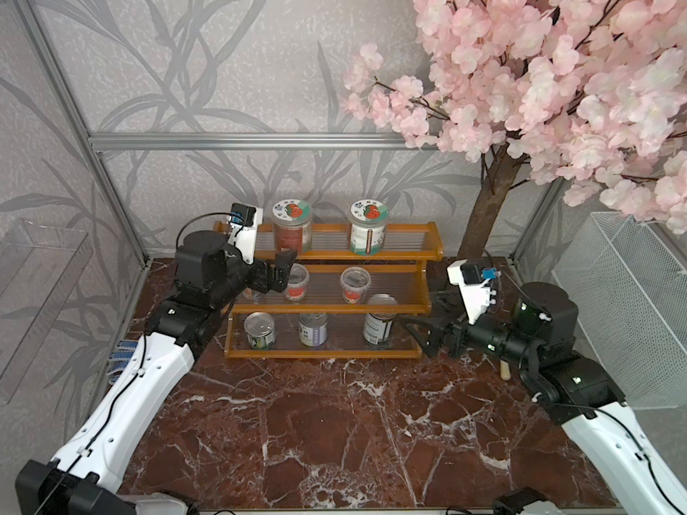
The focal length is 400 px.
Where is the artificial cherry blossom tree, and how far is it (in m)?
(673, 95), 0.598 m
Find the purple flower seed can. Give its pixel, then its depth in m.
(313, 327), 0.957 m
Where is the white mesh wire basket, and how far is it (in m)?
(657, 329), 0.630 m
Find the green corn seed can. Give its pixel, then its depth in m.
(258, 326), 0.974 m
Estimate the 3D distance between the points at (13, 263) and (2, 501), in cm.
43.9
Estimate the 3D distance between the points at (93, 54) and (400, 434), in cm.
104.9
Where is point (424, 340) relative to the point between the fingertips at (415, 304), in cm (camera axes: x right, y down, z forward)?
-0.1, 5.4, -5.5
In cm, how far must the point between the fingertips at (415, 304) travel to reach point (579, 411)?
27.7
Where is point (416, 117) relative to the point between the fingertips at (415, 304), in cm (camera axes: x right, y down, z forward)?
-1.3, -29.5, -5.7
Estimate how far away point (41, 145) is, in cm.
82.9
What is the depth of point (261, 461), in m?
0.85
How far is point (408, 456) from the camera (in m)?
0.85
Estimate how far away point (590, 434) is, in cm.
45.5
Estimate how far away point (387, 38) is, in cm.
81.9
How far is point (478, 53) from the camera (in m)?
0.56
